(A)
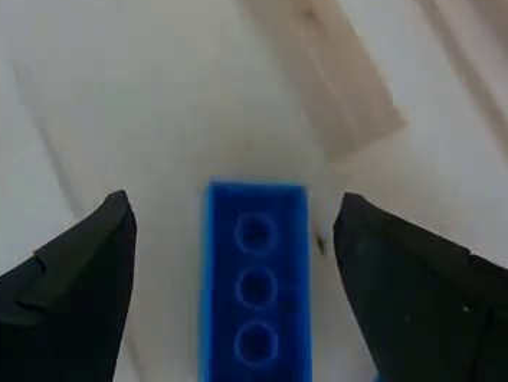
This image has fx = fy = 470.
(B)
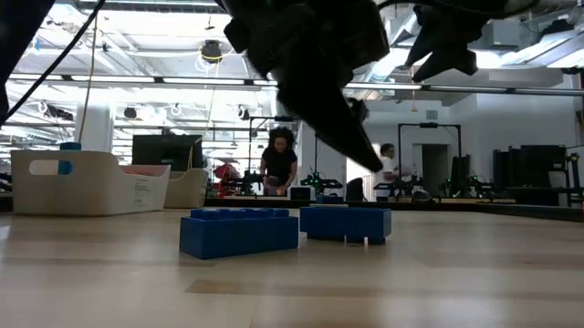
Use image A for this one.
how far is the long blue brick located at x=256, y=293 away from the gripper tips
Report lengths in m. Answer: 0.049 m
